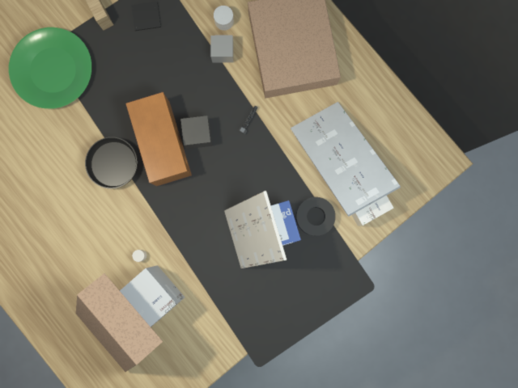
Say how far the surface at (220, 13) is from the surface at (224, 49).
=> 6.8 cm
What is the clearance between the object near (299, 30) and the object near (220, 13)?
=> 2.8 cm
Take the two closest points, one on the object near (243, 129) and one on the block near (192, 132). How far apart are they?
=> 4.8 cm
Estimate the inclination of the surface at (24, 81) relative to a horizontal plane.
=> 27 degrees
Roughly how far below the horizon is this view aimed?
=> 86 degrees
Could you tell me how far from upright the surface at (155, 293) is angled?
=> 90 degrees
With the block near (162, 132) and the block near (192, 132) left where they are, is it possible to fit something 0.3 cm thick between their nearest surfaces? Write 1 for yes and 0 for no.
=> 1
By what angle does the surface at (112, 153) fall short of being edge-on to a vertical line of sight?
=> 90 degrees
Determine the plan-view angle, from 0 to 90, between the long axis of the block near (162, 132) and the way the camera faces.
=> 14 degrees
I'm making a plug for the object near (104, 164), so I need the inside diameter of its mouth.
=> 8.7 cm
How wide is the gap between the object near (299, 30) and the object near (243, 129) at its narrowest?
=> 2.1 cm
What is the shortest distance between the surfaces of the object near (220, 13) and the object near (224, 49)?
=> 2.2 cm
